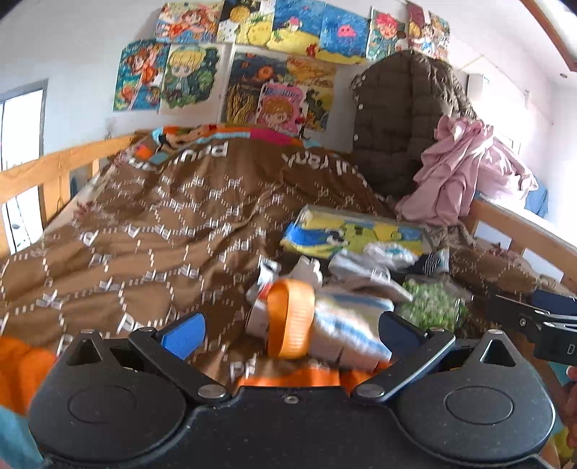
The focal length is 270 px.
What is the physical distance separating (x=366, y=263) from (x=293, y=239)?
19.6 centimetres

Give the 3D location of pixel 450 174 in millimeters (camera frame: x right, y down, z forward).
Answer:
(480, -226, 696)

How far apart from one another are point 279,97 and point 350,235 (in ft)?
2.85

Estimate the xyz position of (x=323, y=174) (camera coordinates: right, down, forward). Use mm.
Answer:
(101, -243, 856)

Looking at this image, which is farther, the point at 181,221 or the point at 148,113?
the point at 148,113

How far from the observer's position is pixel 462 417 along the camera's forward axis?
1.74 inches

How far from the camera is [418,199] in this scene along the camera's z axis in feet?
2.50

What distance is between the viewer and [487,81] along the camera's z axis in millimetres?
1189

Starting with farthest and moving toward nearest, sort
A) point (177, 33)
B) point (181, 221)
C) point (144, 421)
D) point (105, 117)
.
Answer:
point (105, 117), point (177, 33), point (181, 221), point (144, 421)

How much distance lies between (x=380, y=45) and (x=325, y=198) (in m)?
1.11

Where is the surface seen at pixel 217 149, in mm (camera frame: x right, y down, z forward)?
(-239, -317, 804)

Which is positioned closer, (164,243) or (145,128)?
(164,243)

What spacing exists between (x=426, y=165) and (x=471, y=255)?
41.9 centimetres

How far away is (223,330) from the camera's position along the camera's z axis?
1.059 feet

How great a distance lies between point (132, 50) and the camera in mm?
874

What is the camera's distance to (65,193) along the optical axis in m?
0.46

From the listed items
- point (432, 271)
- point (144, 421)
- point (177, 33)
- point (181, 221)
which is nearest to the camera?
point (144, 421)

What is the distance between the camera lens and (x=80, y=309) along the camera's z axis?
212mm

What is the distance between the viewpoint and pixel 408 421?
0.05 metres

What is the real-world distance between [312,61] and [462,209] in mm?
1021

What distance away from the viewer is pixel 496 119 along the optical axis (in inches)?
57.80

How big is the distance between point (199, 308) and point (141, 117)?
3.785 feet

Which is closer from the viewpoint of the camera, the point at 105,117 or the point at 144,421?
the point at 144,421
